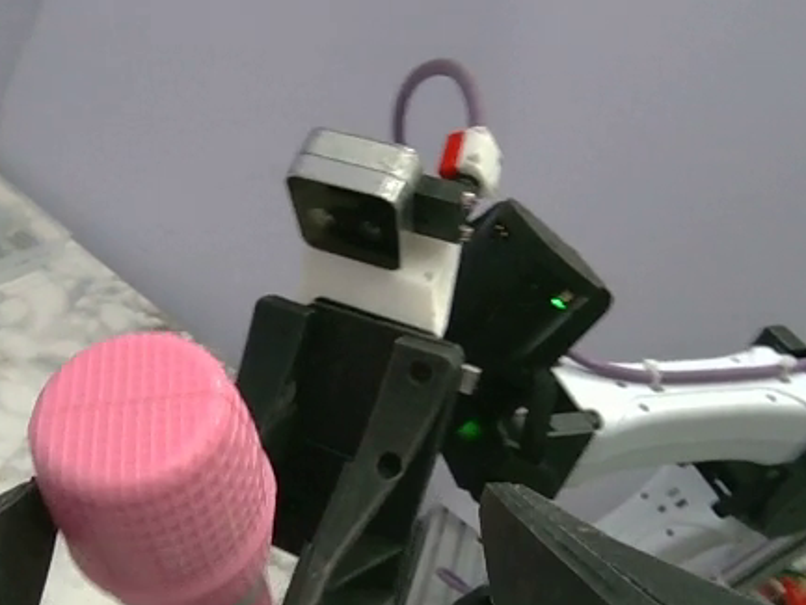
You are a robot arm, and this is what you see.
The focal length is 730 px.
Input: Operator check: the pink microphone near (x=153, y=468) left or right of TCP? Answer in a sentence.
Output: Aligning the TCP with the pink microphone near (x=153, y=468) requires a shift to the left.
